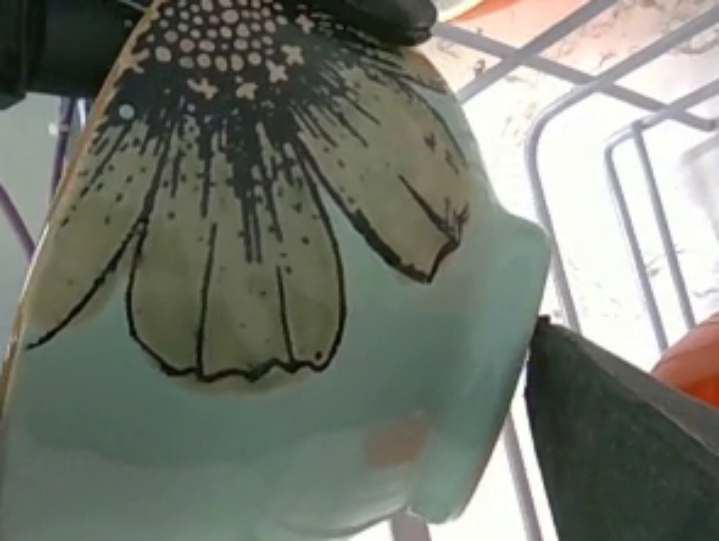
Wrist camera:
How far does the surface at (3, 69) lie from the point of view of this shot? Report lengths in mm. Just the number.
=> 485
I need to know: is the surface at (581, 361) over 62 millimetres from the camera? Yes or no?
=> Yes.
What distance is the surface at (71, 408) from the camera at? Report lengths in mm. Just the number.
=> 117
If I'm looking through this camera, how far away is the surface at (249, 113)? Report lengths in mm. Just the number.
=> 122
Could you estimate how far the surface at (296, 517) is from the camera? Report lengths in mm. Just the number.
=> 134
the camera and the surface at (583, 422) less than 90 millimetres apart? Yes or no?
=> No.
